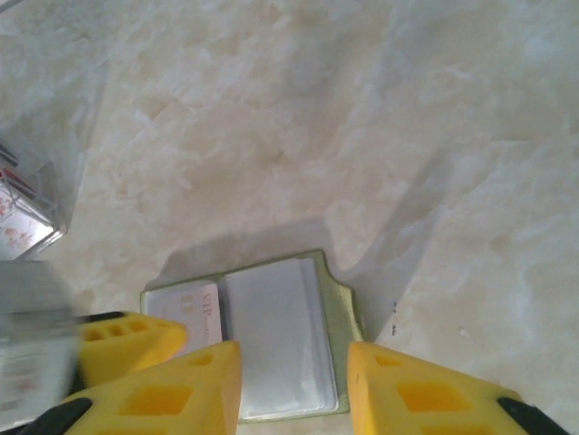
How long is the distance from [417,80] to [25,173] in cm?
36.3

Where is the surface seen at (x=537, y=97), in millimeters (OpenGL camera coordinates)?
(163, 78, -239)

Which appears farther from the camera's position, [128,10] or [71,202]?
[128,10]

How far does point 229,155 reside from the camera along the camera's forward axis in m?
0.313

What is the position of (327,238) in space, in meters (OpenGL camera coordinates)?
(0.027, -0.015, -0.265)

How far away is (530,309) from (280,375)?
6.20 inches

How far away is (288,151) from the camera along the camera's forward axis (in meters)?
0.294

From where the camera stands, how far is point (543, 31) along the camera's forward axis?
24.9 cm

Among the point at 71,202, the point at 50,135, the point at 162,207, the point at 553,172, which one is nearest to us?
the point at 553,172

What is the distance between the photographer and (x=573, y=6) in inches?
9.71

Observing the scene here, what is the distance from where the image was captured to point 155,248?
0.315m

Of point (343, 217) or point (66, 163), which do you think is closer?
point (343, 217)

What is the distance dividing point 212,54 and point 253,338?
0.850 feet

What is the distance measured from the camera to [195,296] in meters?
0.278

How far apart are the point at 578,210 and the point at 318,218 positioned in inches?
6.27

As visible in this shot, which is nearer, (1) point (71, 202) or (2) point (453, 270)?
(2) point (453, 270)

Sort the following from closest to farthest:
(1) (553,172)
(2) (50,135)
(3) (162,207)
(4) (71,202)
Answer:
(1) (553,172) < (3) (162,207) < (4) (71,202) < (2) (50,135)

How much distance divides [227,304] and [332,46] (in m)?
0.222

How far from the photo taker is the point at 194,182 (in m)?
0.319

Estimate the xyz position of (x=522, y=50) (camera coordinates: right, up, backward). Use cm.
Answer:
(16.0, 11.4, -25.1)

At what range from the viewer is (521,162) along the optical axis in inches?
9.17

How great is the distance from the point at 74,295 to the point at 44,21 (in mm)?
362

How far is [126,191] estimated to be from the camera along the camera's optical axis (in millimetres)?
344
